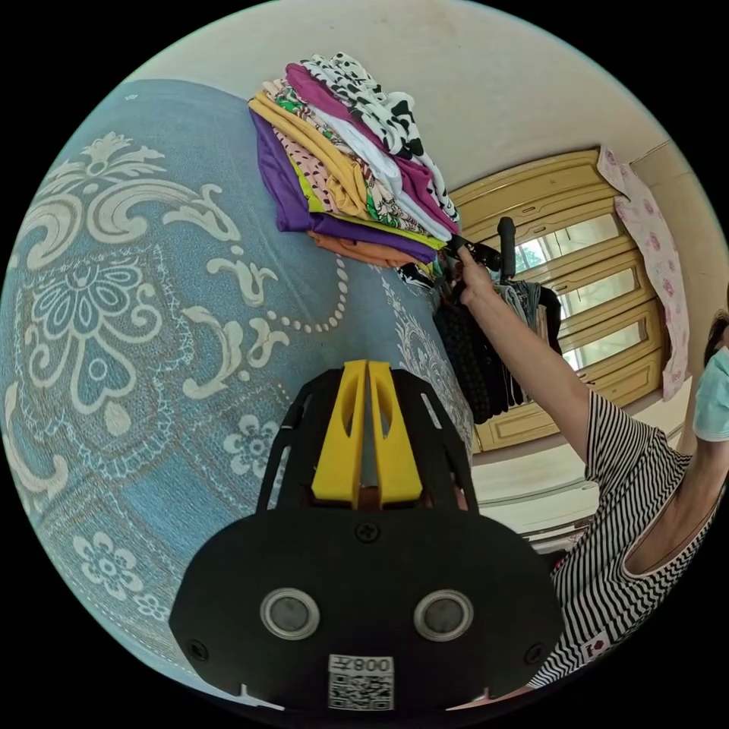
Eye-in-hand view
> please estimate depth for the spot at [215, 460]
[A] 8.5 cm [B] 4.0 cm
[A] 8.5 cm
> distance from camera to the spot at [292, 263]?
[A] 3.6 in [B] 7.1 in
[B] 7.1 in
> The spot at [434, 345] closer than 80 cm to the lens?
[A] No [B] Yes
[B] Yes
